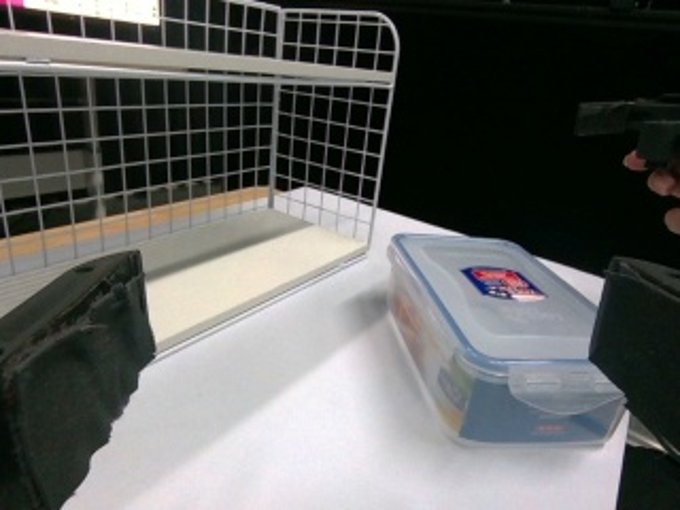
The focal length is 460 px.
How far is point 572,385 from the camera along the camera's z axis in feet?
0.83

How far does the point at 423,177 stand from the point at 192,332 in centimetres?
57.0

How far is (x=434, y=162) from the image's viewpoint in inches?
31.31

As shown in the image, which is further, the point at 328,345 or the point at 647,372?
the point at 328,345

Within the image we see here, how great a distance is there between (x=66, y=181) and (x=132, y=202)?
0.291 feet

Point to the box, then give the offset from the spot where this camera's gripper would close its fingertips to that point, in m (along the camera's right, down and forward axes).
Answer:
(498,341), offset (0.083, 0.041, 0.151)

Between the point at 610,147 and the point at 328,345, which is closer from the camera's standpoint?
the point at 328,345

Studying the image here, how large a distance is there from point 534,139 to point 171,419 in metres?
0.65

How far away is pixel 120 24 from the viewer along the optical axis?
0.45 meters

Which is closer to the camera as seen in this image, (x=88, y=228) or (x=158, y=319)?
(x=158, y=319)

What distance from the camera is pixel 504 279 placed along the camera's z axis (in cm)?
34.4

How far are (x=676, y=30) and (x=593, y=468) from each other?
23.28 inches

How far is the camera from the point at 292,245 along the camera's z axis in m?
0.50

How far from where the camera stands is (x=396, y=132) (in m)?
0.82

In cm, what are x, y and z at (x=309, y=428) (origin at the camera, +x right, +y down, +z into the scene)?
(-1.9, 10.5, 27.9)

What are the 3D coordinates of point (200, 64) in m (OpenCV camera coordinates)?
(-0.084, -0.115, 0.276)

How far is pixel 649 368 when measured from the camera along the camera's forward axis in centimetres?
8.2

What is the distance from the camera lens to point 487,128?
738 mm
